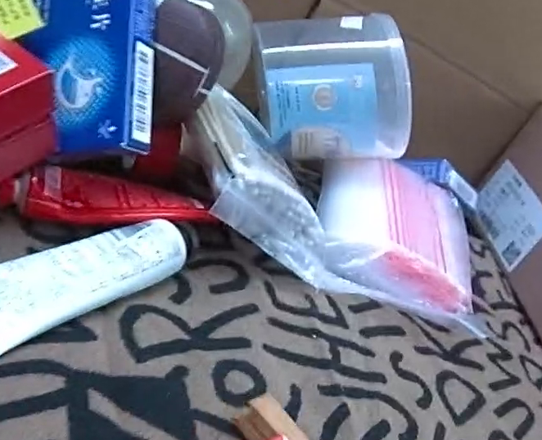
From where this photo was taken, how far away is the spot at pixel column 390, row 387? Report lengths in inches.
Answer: 10.4 inches
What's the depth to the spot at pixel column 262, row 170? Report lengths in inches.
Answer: 10.2 inches
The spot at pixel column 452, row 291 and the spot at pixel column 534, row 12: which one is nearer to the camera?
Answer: the spot at pixel column 452, row 291
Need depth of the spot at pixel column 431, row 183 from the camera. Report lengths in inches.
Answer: 15.3 inches
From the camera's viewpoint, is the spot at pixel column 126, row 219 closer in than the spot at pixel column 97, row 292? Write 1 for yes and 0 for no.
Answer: 0
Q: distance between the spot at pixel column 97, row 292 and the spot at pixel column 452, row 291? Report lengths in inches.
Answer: 7.5 inches
